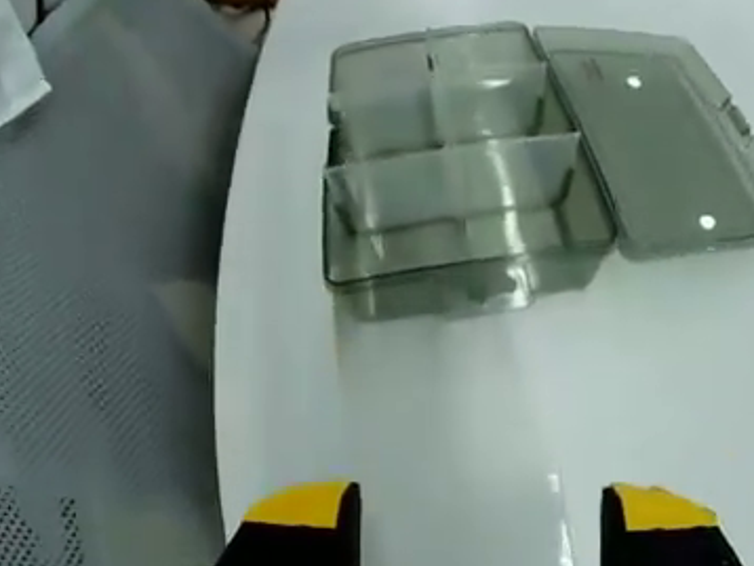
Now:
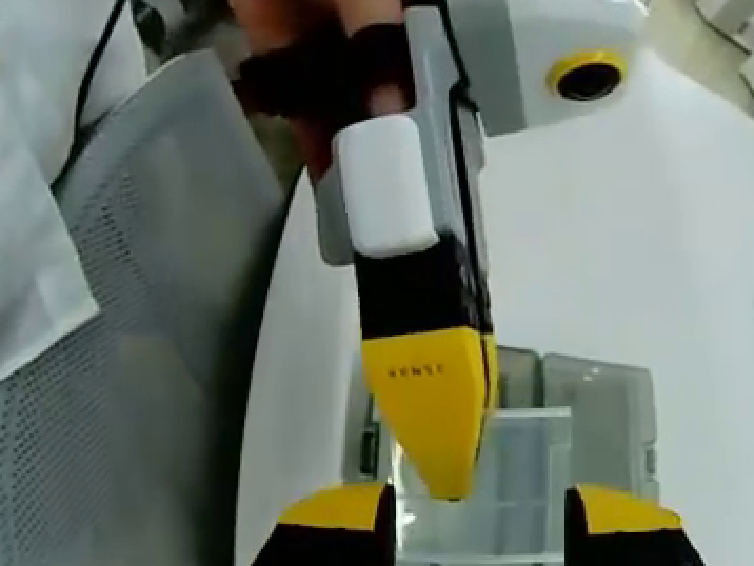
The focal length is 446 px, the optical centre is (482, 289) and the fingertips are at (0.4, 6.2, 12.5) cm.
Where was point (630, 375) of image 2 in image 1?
[663, 44]
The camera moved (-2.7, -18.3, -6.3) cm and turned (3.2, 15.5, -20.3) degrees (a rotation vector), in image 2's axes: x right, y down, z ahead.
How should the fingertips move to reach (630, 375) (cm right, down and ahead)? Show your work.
Match in image 1: (663, 44)
Lens distortion: too large to triangulate
Depth by eye ≈ 35.8 cm
Right of the camera ≈ 12.6 cm
Down from the camera ≈ 7.3 cm
From the fingertips = (right, down, depth) − fingertips = (12.6, 7.3, 35.8) − (0.4, 6.2, 12.5) = (12.2, 1.1, 23.3) cm
Between the fingers? no
